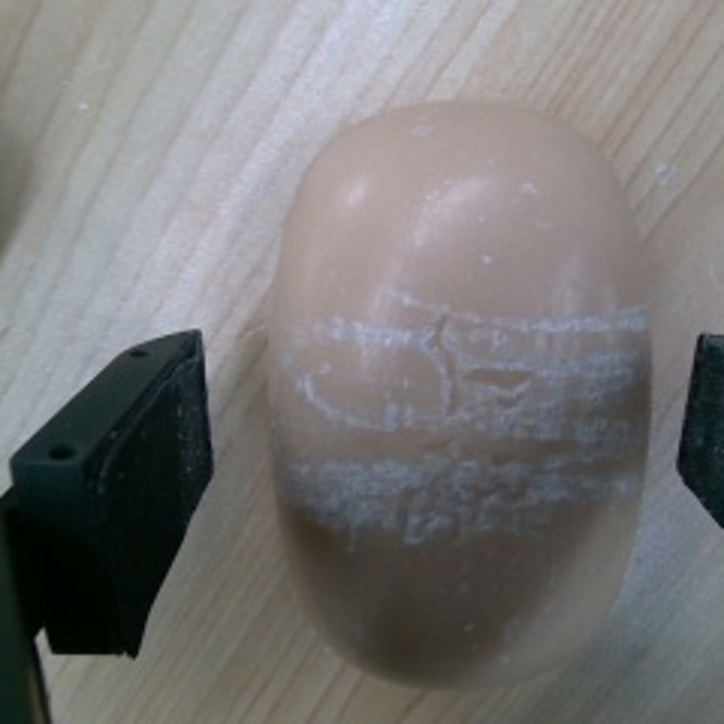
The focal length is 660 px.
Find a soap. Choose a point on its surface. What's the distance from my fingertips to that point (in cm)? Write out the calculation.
Where the fingertips would meet: pixel (438, 374), depth: about 11.2 cm
Soap: pixel (460, 384), depth: about 7.7 cm
Forward = object depth - fingertip depth = 7.7 - 11.2 = -3.5 cm
Right of the fingertips: about -0.1 cm
Down from the fingertips: about 0.1 cm
Straight-line distance = sqrt(forward^2 + right^2 + down^2) = sqrt((-3.5)^2 + (-0.1)^2 + 0.1^2) = 3.5 cm
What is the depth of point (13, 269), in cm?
11.5
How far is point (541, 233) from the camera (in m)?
0.077
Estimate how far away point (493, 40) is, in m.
0.110
